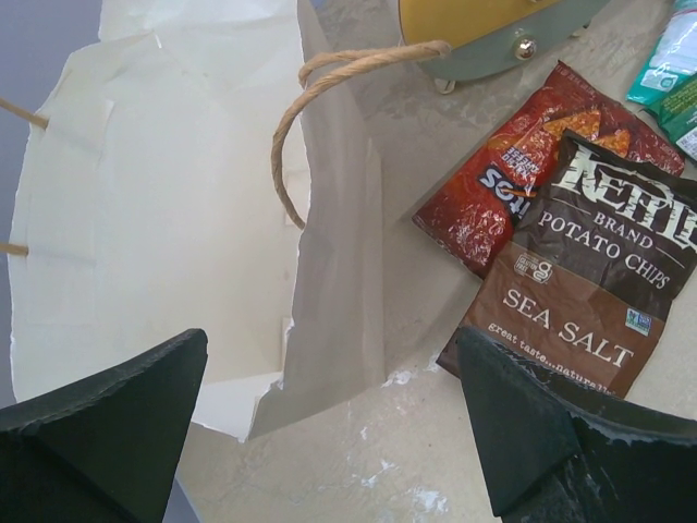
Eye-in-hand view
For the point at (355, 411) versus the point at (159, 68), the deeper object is the point at (355, 411).
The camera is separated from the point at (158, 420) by 110 mm.
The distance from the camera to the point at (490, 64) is 449 mm.
